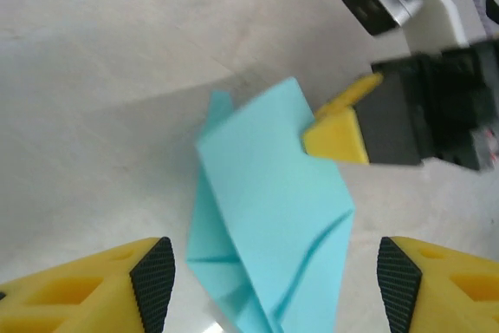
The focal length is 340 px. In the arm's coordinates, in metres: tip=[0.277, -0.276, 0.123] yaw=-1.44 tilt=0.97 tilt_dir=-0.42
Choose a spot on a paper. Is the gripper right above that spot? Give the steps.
Paper: pixel (274, 209)
Going straight down, the gripper lands at: (147, 249)
Error right in the picture ≈ 0.057 m
Error up in the picture ≈ 0.020 m
Picture right, in the arm's axes = (cos(yaw), sin(yaw)) = (cos(-1.44), sin(-1.44)) = (0.130, -0.991)
Picture up, in the arm's axes = (-sin(yaw), cos(yaw)) = (0.991, 0.130)
Move = error right × picture right + error up × picture up = 0.057 × (0.130, -0.991) + 0.020 × (0.991, 0.130) = (0.027, -0.054) m
New position = tip + move = (0.277, -0.276) + (0.027, -0.054) = (0.304, -0.330) m
Distance to move = √(0.027² + (-0.054)²) = 0.060 m
Lined up (within 0.02 m)? 0.060 ≥ 0.02, so no
